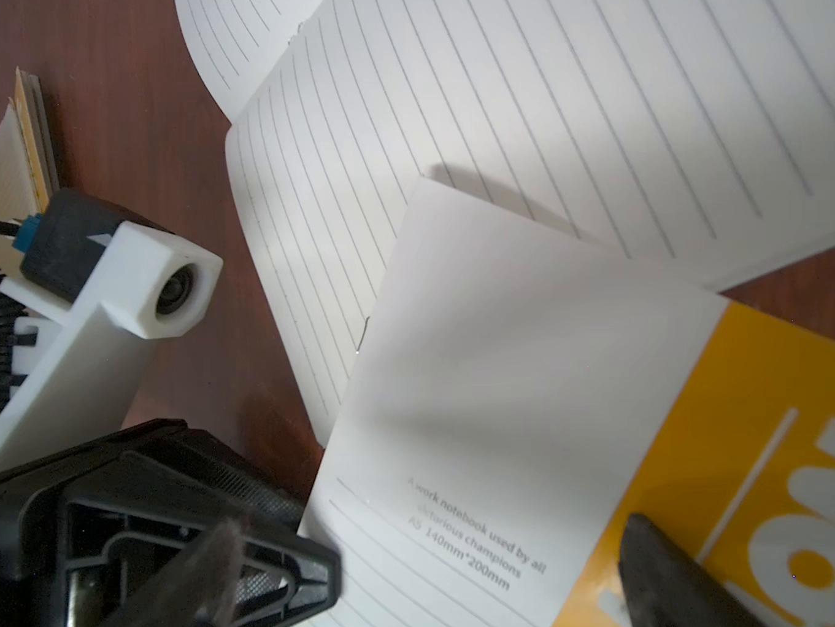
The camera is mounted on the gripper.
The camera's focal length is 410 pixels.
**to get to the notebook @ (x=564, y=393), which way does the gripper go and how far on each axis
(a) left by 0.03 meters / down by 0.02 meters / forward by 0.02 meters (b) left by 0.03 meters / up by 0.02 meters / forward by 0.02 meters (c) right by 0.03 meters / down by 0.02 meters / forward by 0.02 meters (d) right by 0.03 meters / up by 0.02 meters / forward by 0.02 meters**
d

